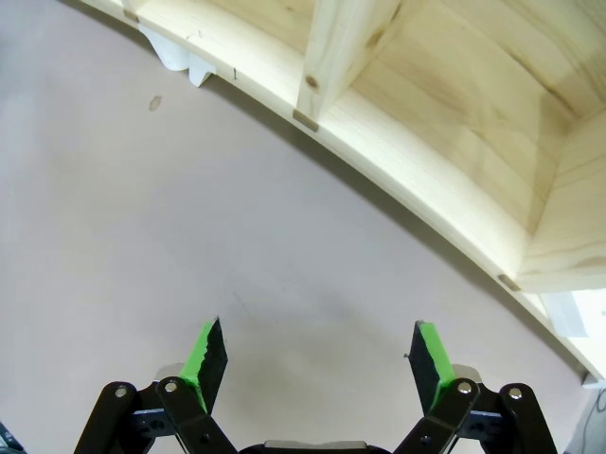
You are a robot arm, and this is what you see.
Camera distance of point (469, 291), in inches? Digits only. 11.2
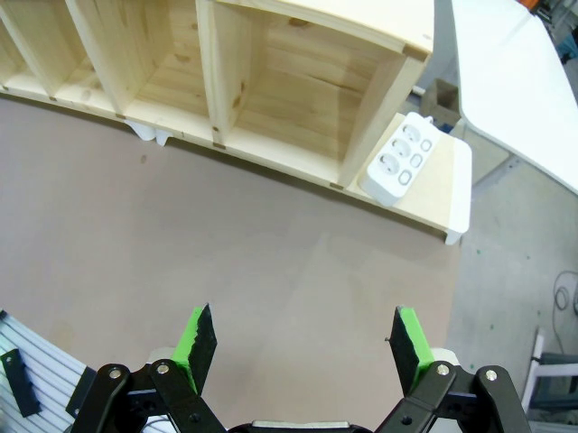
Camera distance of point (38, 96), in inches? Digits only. 19.1
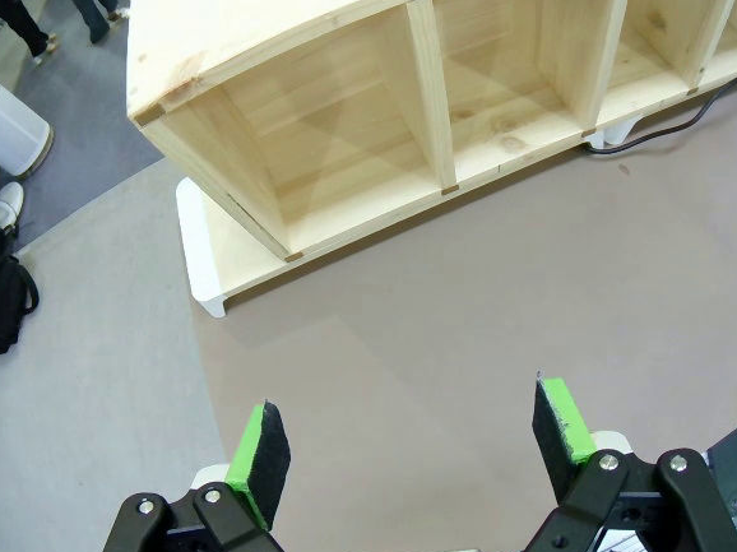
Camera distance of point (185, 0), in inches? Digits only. 11.6
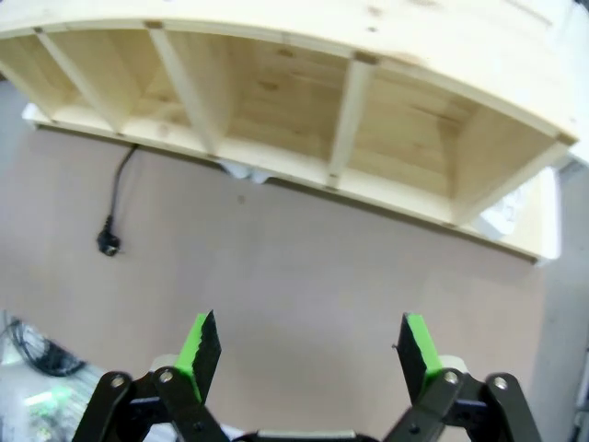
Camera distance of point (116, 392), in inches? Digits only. 3.3
